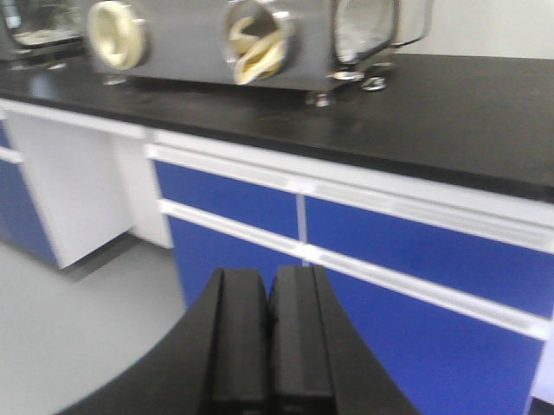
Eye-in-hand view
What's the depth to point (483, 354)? 0.680 metres
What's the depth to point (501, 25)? 1.102 metres
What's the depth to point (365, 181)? 0.658 metres
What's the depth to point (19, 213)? 1.603 metres
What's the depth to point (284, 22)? 0.785 metres
